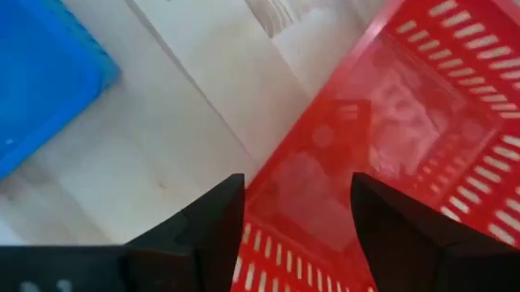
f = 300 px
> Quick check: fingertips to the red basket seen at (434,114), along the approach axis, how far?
About 6.0 cm, forward only.
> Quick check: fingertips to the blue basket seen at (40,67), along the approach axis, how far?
About 5.5 cm, forward only.
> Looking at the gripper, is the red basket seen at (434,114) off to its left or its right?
right
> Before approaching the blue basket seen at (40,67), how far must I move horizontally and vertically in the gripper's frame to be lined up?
To center the blue basket seen at (40,67) on the tool axis, the gripper moves 12.4 cm left and 3.4 cm up.
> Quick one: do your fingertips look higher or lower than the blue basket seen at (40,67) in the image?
The fingertips are lower in the image.
